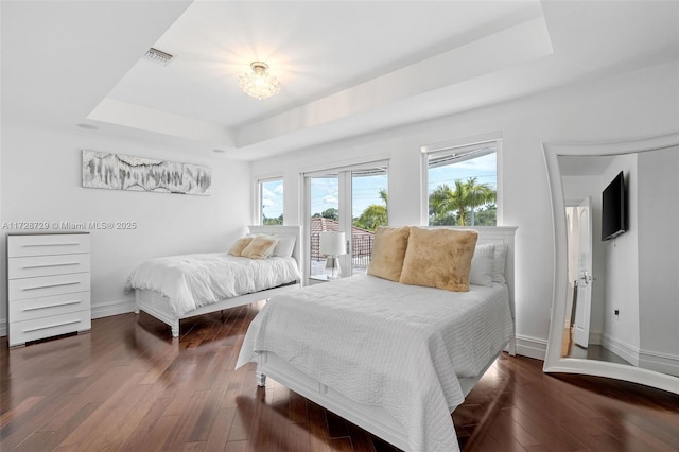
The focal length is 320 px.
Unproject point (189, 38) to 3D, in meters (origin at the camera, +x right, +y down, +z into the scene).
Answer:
(-1.07, -1.34, 2.28)

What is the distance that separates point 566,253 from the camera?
2447mm

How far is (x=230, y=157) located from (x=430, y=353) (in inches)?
185

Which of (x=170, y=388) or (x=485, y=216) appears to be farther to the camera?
(x=485, y=216)

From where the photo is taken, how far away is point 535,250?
9.19 feet

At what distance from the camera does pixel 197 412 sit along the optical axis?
194cm

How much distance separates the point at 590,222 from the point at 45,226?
5387 mm

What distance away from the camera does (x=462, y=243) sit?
2.50m

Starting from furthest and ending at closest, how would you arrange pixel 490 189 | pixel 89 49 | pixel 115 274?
pixel 115 274 → pixel 490 189 → pixel 89 49

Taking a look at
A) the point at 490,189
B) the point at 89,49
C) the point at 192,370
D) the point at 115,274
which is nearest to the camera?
the point at 89,49

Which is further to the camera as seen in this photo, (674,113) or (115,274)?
(115,274)

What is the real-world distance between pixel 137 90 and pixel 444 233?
329 centimetres

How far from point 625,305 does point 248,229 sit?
4980 mm

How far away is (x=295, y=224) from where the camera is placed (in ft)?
16.2

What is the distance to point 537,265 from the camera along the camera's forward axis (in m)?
2.79

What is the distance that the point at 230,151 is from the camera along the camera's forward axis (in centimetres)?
478

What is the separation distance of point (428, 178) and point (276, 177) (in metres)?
2.70

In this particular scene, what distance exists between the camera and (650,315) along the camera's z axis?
2.13m

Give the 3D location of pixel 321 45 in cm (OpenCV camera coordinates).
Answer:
(-13, -135, 237)

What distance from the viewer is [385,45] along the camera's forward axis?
2395mm

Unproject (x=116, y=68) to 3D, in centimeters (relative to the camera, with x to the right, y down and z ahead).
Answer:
(-163, -115, 232)

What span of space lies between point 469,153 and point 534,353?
1958 mm

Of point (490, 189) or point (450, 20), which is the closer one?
point (450, 20)
